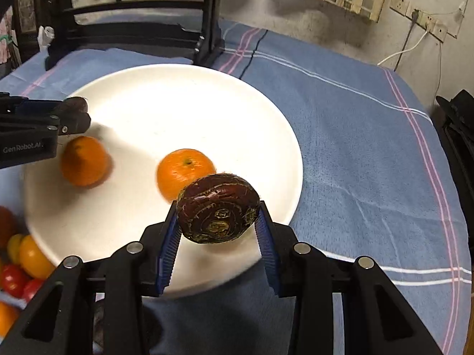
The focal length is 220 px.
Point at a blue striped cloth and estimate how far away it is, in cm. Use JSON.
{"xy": [379, 192], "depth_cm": 18.9}
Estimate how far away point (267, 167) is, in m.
0.192
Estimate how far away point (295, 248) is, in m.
0.077
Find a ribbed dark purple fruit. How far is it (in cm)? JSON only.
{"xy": [217, 208], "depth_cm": 9.5}
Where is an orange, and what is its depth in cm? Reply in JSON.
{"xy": [179, 168], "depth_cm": 15.0}
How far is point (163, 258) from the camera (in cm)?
7.5
